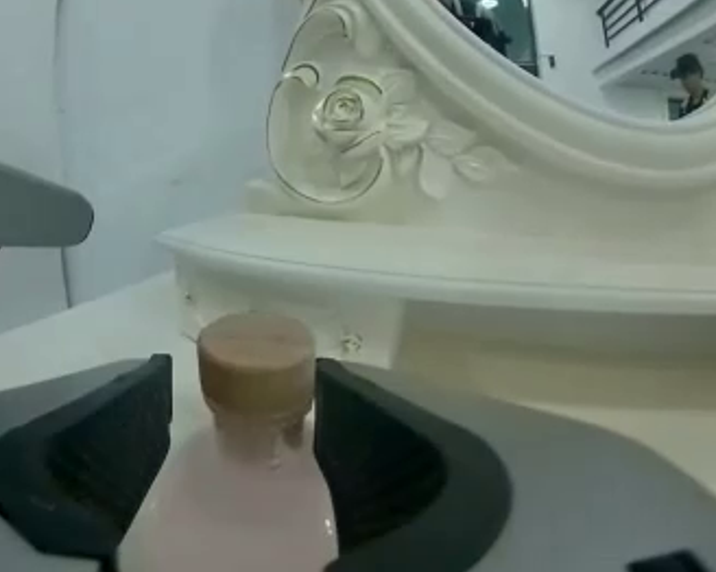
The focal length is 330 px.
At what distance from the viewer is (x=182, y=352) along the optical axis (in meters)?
0.24

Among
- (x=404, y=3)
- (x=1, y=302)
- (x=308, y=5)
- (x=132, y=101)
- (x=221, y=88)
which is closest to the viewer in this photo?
(x=404, y=3)

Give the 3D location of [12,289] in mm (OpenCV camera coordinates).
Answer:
(-620, 52, 404)

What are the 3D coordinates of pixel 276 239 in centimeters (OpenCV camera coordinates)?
(-5.6, -3.2, 22.6)

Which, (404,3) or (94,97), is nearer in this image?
(404,3)

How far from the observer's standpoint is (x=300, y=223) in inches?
11.15

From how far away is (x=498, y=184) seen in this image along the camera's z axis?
263 millimetres

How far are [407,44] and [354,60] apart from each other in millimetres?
48

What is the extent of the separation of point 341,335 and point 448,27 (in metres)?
0.24

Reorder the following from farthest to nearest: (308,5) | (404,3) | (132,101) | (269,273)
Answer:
(132,101), (308,5), (404,3), (269,273)

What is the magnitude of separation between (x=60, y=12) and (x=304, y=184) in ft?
2.11

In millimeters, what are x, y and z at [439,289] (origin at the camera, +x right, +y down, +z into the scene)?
(39, 2, 169)

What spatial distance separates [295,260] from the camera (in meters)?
0.18

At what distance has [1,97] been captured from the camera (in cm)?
27.4

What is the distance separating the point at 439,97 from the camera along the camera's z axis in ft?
0.80

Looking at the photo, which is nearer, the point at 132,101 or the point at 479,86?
the point at 479,86

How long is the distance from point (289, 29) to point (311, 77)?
0.08 metres

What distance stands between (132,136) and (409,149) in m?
0.39

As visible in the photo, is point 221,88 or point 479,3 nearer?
point 479,3

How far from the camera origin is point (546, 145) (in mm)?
233

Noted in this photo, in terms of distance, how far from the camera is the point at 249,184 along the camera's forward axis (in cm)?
31.7

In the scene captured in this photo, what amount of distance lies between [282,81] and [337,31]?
0.07 metres

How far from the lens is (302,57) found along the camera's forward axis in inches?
9.97
